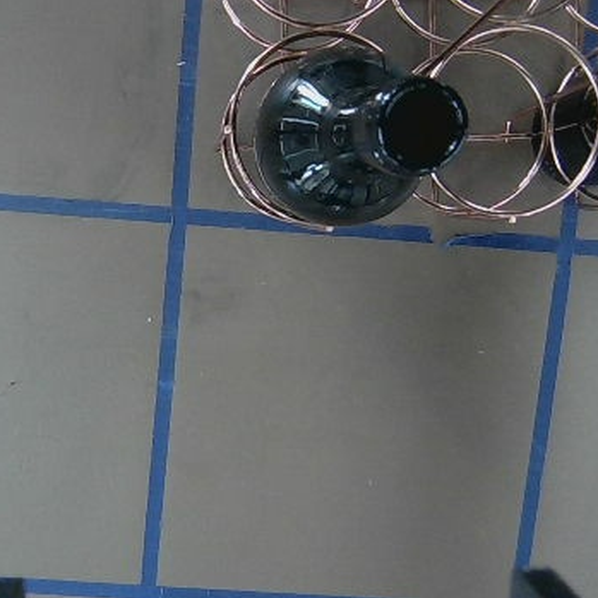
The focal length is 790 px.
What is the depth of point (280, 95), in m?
0.314
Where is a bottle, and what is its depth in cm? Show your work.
Pixel: (334, 170)
Edge pixels: (315, 222), (389, 63)
Size in pixels = sqrt((389 - 315)**2 + (222 - 63)**2) = 175 px
Real size ~ 6.7 cm
Depth = focal length * real size / size in pixels = 790 * 6.7 / 175 = 30.2 cm
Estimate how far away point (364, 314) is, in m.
0.484
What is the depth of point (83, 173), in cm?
46.8
